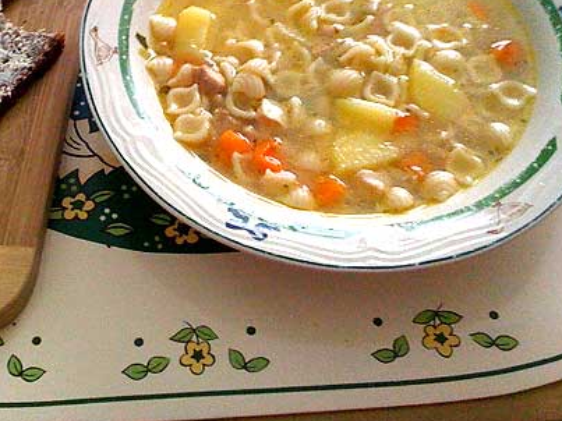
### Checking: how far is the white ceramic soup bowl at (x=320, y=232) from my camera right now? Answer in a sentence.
It's about 0.489 meters away.

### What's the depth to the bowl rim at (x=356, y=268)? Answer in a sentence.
It's roughly 0.469 meters from the lens.

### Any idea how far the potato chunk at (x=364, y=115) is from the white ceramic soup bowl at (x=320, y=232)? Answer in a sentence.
That's roughly 0.072 meters.

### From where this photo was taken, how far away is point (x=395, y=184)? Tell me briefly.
About 0.518 meters from the camera.

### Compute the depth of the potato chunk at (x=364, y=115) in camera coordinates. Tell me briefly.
0.537 meters or so.

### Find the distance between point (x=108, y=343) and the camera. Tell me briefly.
Depth: 0.494 meters.

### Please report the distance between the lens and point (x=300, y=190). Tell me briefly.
Roughly 0.513 meters from the viewpoint.

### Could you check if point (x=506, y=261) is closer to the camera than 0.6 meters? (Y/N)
Y

